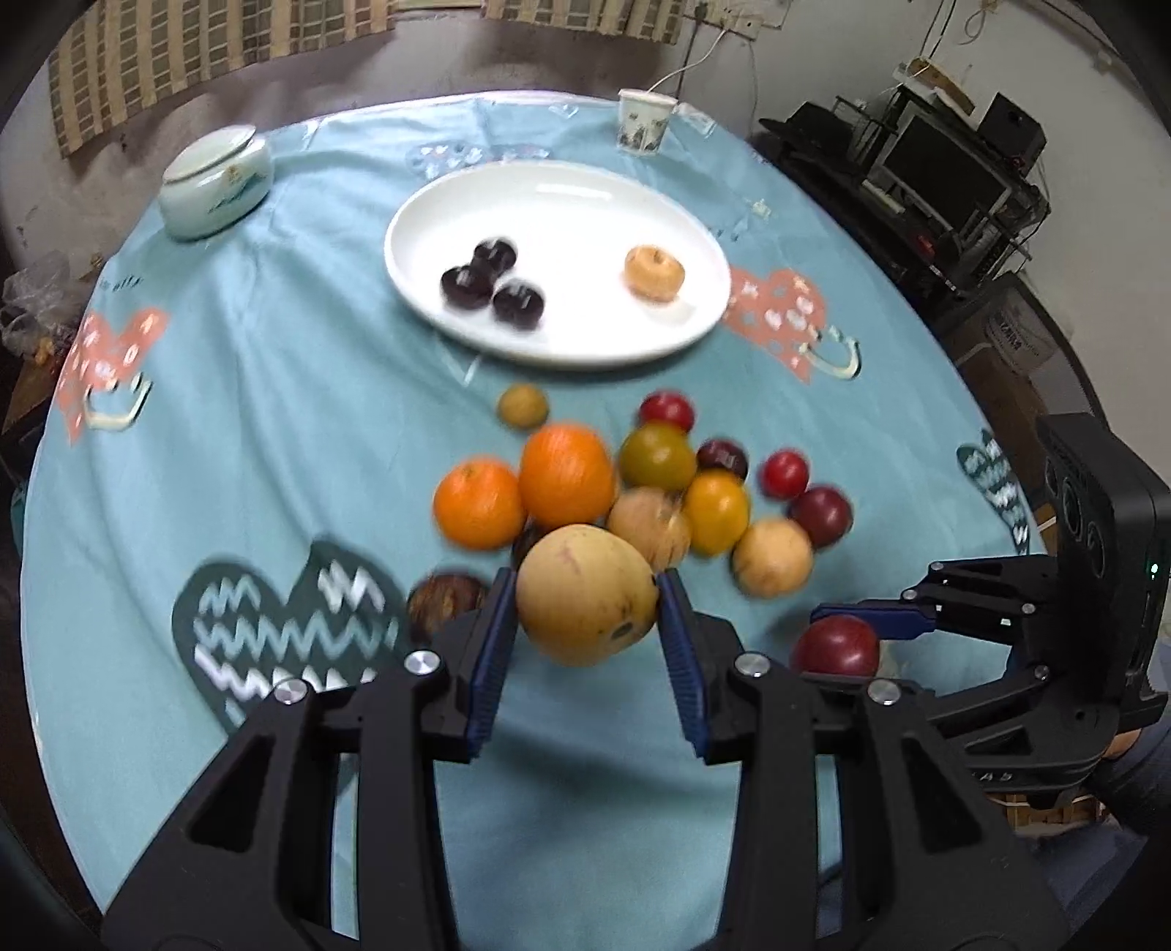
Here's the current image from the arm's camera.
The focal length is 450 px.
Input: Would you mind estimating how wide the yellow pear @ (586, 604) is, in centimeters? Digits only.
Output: 3.5
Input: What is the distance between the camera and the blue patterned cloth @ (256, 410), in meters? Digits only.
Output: 0.215
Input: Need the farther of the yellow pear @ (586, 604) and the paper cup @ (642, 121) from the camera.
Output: paper cup
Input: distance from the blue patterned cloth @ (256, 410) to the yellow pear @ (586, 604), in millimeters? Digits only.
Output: 237
